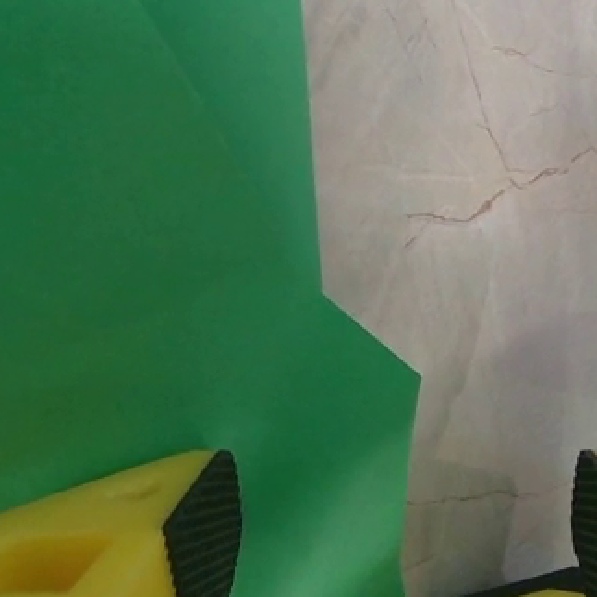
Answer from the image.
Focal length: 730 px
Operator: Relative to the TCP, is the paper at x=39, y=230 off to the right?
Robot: No
